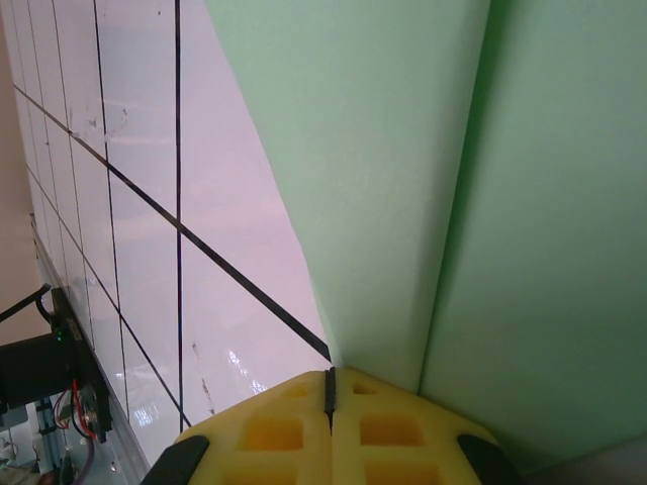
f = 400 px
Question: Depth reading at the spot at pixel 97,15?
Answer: 0.194 m

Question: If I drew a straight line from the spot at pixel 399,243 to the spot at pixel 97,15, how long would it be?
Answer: 0.206 m

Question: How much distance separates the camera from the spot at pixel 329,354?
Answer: 0.099 m

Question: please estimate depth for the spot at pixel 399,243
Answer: 0.074 m

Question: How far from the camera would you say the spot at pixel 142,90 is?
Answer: 0.165 m

